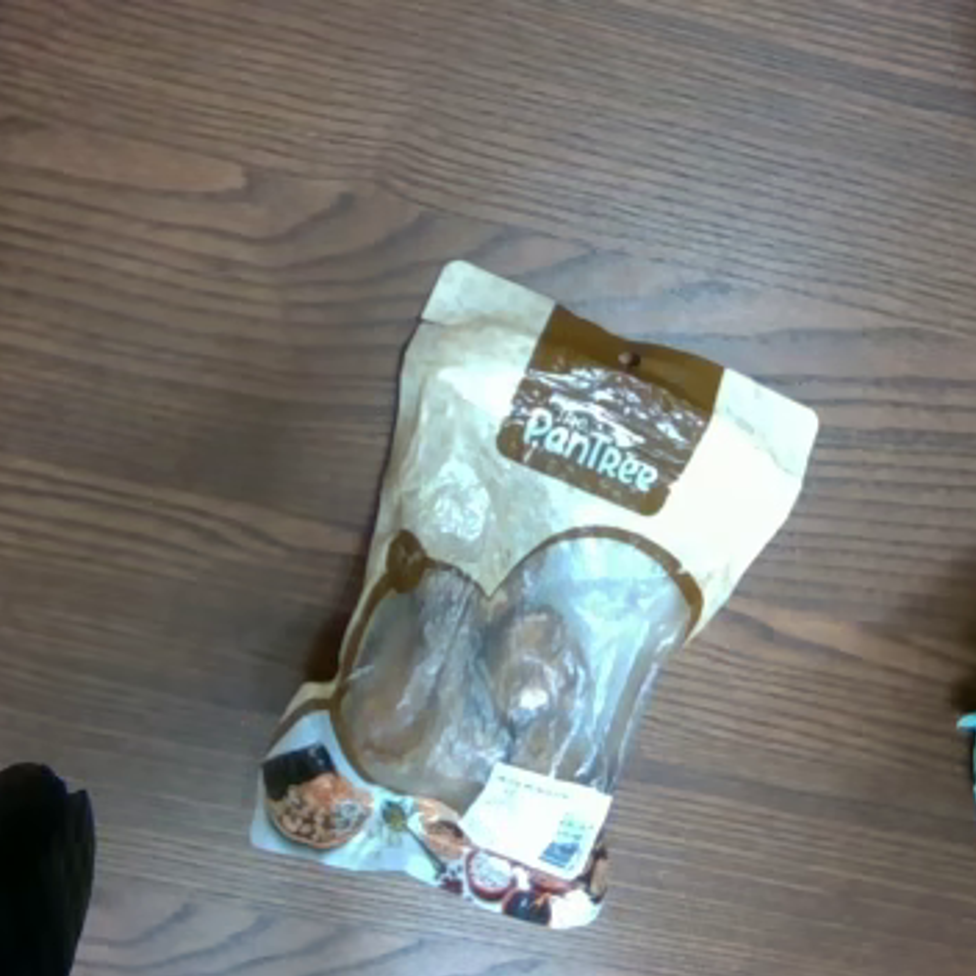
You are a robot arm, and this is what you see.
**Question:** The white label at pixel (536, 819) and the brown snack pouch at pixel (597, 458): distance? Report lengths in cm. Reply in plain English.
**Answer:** The estimated distance from the brown snack pouch at pixel (597, 458) to the white label at pixel (536, 819) is 13.3 centimetres.

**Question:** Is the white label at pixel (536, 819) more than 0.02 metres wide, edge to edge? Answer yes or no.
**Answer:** yes

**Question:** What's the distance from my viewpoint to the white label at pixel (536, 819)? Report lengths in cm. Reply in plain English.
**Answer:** The camera sees the white label at pixel (536, 819) at a depth of 32.8 centimetres.

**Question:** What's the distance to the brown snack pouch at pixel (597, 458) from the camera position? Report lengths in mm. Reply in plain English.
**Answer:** Measured from the camera, the brown snack pouch at pixel (597, 458) is 333 millimetres away.

